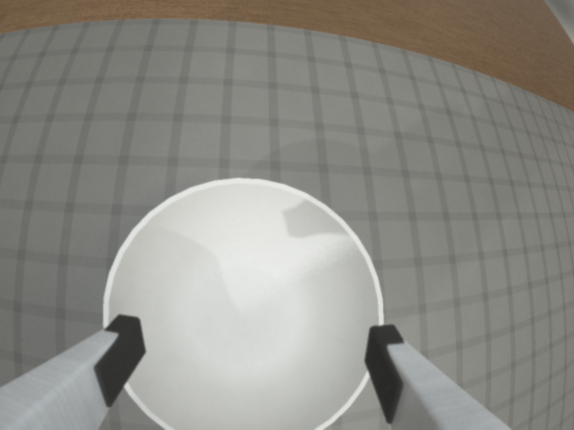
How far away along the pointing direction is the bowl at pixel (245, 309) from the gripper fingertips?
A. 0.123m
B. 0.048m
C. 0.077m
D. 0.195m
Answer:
C
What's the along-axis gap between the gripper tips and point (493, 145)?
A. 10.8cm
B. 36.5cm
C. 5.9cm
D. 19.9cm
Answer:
D
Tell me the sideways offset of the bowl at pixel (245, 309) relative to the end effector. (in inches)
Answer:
left by 0.4in
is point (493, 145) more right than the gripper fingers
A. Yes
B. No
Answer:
A
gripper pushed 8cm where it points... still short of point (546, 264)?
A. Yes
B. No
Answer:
A
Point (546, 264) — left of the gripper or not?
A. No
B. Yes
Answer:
A
